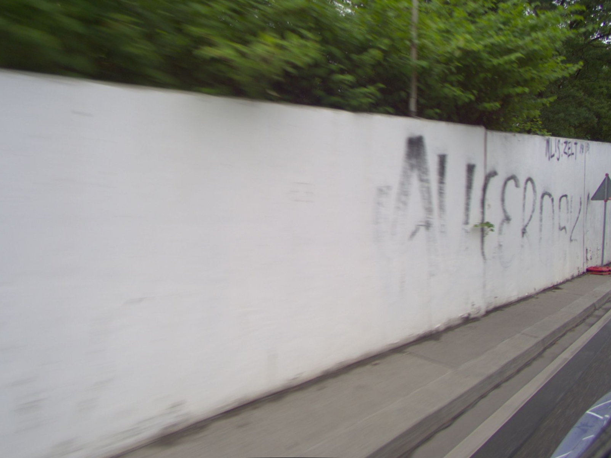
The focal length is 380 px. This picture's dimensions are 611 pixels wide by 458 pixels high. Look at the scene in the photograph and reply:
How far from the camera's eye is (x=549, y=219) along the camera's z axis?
28.1 ft

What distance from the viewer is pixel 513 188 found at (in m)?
6.78

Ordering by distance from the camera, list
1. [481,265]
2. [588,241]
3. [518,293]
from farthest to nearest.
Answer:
[588,241]
[518,293]
[481,265]

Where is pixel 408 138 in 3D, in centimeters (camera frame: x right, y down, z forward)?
(118, -100, 436)

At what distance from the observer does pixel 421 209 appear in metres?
4.64

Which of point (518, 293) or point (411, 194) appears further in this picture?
point (518, 293)

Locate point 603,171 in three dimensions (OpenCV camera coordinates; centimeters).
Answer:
(1032, -193, 1345)

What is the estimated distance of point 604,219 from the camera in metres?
13.7

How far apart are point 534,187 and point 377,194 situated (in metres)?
5.24

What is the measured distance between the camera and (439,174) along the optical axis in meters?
4.90

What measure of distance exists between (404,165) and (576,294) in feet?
19.3

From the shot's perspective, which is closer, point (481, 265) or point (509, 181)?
point (481, 265)

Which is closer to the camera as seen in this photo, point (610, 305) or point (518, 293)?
point (518, 293)

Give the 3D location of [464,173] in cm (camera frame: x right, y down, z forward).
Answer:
(226, -76, 545)

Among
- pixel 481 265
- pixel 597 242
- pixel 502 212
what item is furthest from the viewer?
pixel 597 242

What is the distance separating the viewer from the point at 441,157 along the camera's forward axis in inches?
195

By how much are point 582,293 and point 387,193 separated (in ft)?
21.1

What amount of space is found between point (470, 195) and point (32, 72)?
5278 mm

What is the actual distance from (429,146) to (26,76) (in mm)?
4099

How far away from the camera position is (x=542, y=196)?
804 centimetres

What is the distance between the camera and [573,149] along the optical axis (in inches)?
396

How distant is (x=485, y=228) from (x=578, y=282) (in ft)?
17.9

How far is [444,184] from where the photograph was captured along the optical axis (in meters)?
5.01
